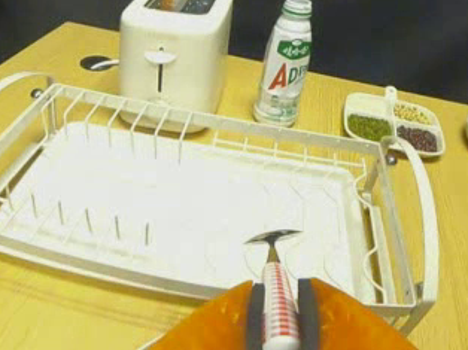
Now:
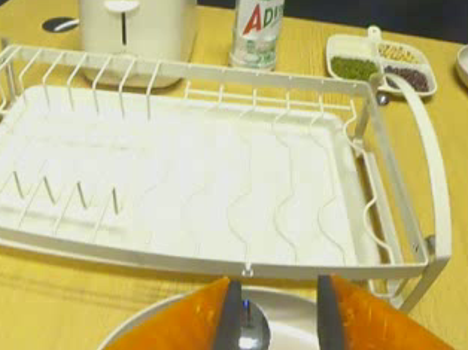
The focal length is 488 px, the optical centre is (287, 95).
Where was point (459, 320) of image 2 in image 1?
out of view
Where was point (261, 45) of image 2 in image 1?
[284, 100]
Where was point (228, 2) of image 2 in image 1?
[257, 55]
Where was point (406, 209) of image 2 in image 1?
[402, 258]
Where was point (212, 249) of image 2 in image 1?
[229, 281]
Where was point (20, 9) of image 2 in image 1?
[59, 43]
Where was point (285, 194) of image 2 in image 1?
[296, 238]
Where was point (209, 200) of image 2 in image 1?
[228, 239]
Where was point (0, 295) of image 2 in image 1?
[34, 309]
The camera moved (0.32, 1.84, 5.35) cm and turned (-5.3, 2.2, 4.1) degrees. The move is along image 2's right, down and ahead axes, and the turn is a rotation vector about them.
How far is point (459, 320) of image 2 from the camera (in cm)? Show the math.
Match in image 1: out of view, so can't triangulate
Depth by eye ≈ 33.4 cm
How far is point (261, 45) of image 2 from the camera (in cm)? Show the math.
Match in image 1: (284, 100)
Lens distortion: too large to triangulate
Depth by eye ≈ 61.7 cm
